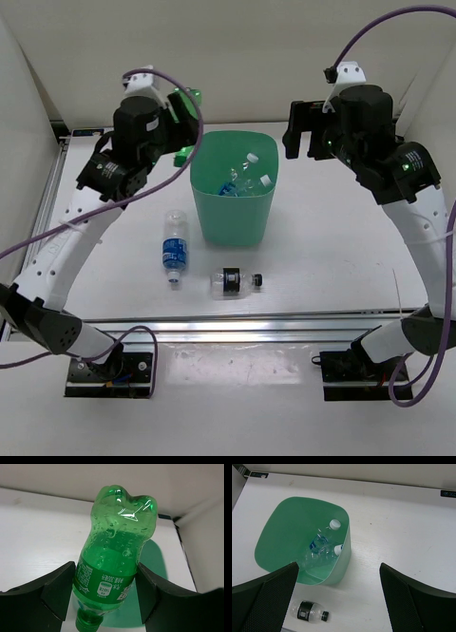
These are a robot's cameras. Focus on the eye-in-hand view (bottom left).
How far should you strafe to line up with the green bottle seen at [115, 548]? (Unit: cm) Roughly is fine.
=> right: 1 cm
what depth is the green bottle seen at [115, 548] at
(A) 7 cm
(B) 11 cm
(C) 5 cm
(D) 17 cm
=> (B)
